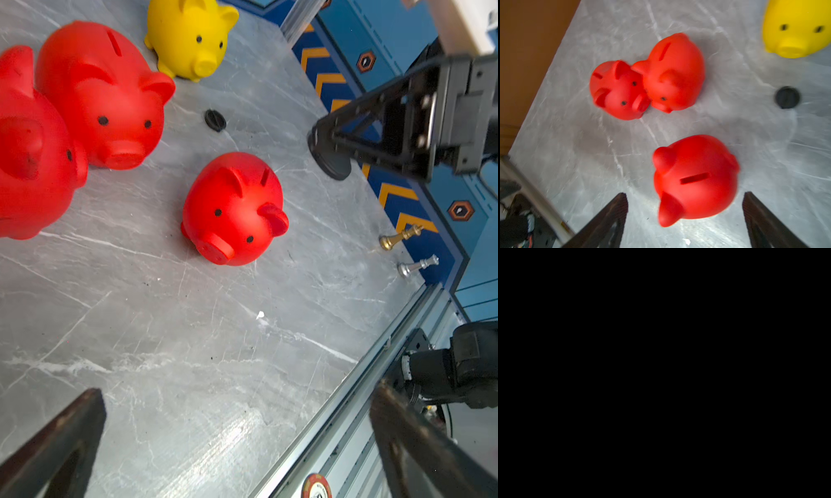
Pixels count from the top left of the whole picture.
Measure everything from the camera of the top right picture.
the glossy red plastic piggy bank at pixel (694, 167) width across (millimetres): 112
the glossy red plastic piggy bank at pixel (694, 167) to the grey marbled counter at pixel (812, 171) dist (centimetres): 18.0
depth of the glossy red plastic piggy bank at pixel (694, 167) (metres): 0.157
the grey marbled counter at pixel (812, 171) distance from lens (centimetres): 20.1
